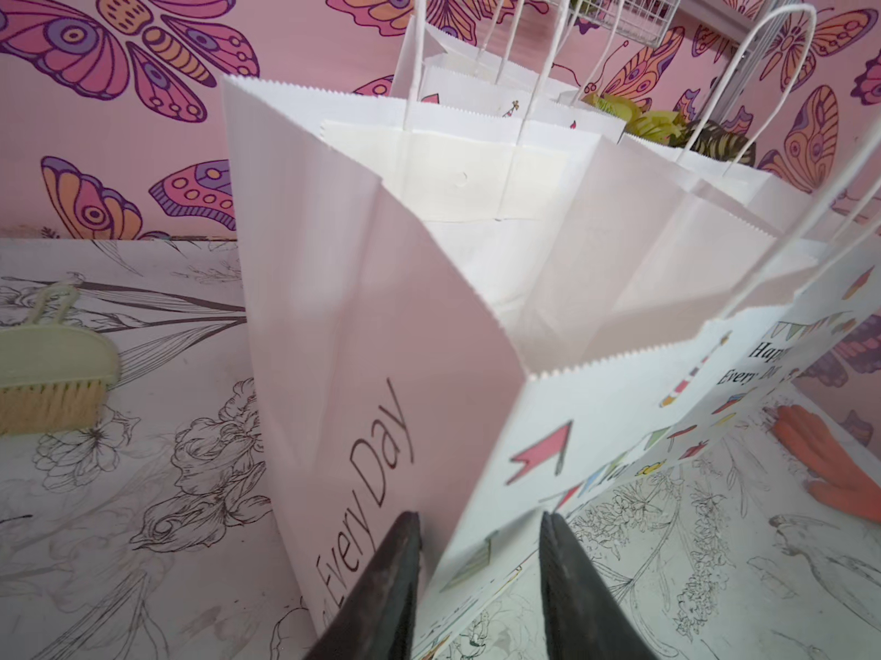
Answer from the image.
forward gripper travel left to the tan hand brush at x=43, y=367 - 7 inches
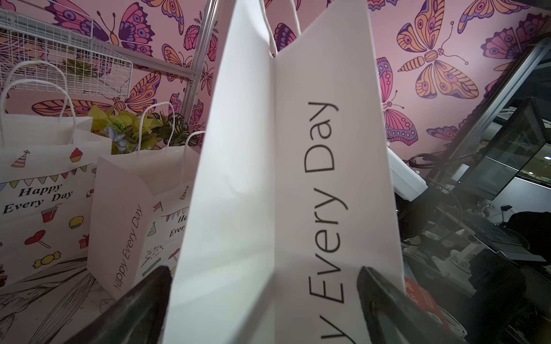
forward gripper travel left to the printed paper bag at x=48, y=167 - 9 inches
